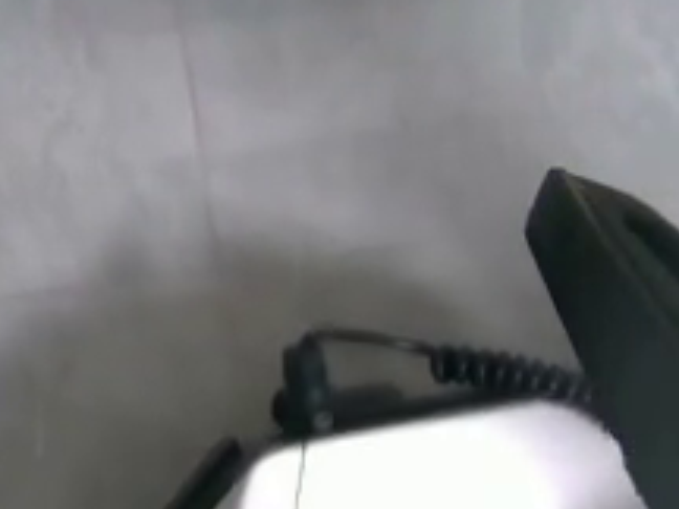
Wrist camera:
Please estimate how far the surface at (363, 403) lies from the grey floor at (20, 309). Around 28.8 cm
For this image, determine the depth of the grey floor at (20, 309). Around 73.2 cm
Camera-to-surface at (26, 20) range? Around 74.4 cm
